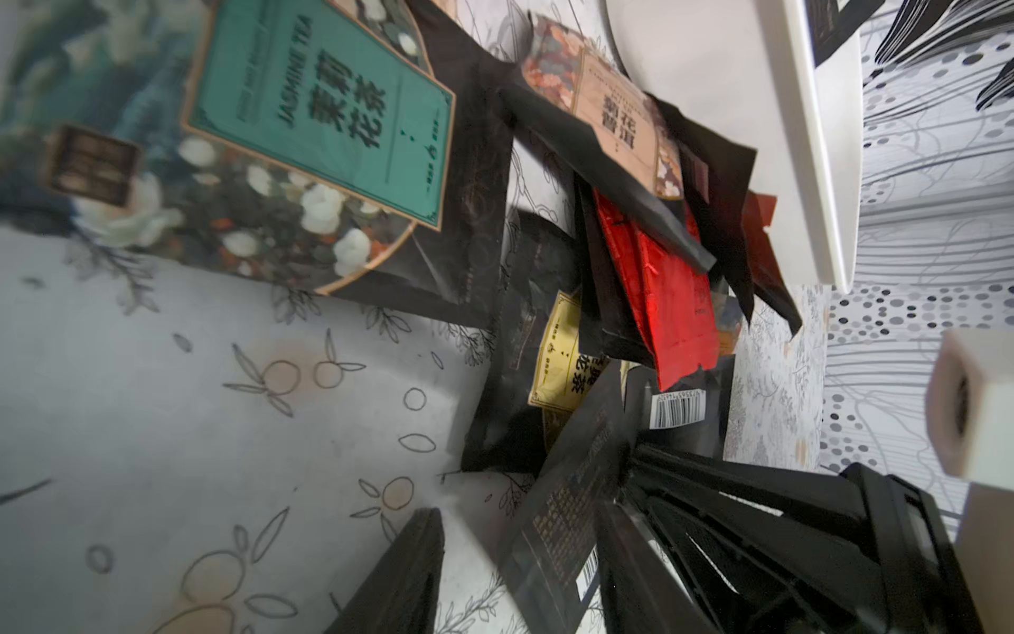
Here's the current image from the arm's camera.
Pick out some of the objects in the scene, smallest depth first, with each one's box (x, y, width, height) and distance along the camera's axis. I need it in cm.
black tea packet: [501, 15, 214, 257]; 11.2 cm
black tea packet: [497, 363, 139, 271]; 11.2 cm
black tea packet: [461, 211, 144, 264]; 11.5 cm
red foil packet: [595, 191, 124, 199]; 12.0 cm

